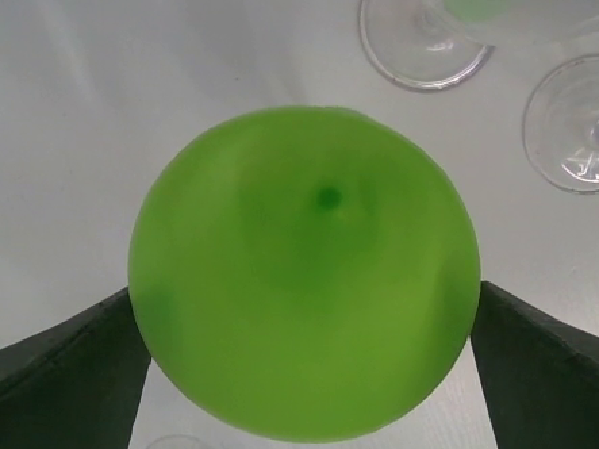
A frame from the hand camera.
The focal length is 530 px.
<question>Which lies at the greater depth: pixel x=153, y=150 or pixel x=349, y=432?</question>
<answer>pixel x=153, y=150</answer>
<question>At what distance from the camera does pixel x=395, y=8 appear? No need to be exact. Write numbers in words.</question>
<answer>twenty-six centimetres</answer>
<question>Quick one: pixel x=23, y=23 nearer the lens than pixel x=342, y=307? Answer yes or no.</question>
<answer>no</answer>
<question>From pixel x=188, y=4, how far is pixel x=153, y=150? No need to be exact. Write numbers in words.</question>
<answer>eight centimetres</answer>
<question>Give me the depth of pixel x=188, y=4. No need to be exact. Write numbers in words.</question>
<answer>twenty-seven centimetres</answer>
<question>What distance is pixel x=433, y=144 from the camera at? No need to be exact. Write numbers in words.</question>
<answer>twenty-seven centimetres</answer>
